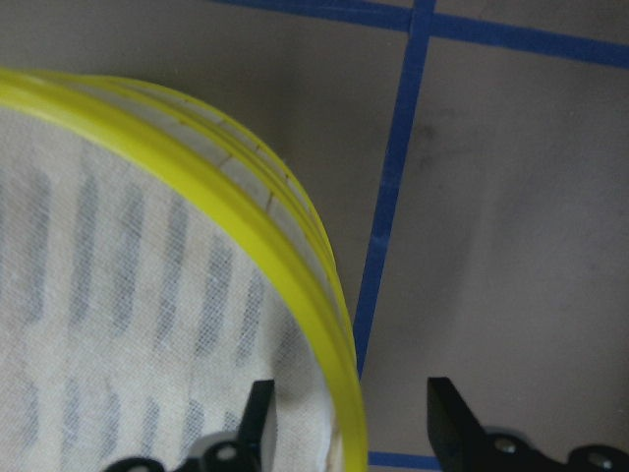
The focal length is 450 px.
Question: distance from camera to the spot at pixel column 511, row 297? Answer in a sentence.
Answer: Along the camera's viewing axis, the spot at pixel column 511, row 297 is 24.7 centimetres out.

Question: Report the depth value at the spot at pixel column 530, row 289. Answer in a sentence.
Answer: From the lens, the spot at pixel column 530, row 289 is about 24.6 centimetres away.

Question: Where along the depth axis is the spot at pixel column 438, row 413, counting from the camera? Answer in a sentence.
Answer: The distance from the camera to the spot at pixel column 438, row 413 is 12.5 centimetres.

Question: In the actual world, the spot at pixel column 267, row 426 is how far from the spot at pixel column 555, row 214? Answer in a sentence.
Answer: distance from the spot at pixel column 267, row 426 to the spot at pixel column 555, row 214 is roughly 18.6 centimetres

Question: Please compute the straight-line distance between the spot at pixel column 438, row 413 and the spot at pixel column 530, row 289. Answer in a sentence.
Answer: A string stretched from the spot at pixel column 438, row 413 to the spot at pixel column 530, row 289 would measure 14.7 centimetres.

Question: What distance separates the spot at pixel column 555, row 214 from the camera? Answer in a sentence.
Answer: The distance between the lens and the spot at pixel column 555, row 214 is 23.4 centimetres.

Question: What's the difference between how far the spot at pixel column 548, row 87 is and how far the spot at pixel column 267, row 426 is from the camera? Answer in a sentence.
Answer: The spot at pixel column 548, row 87 is more remote from the camera than the spot at pixel column 267, row 426 by 9.0 centimetres.

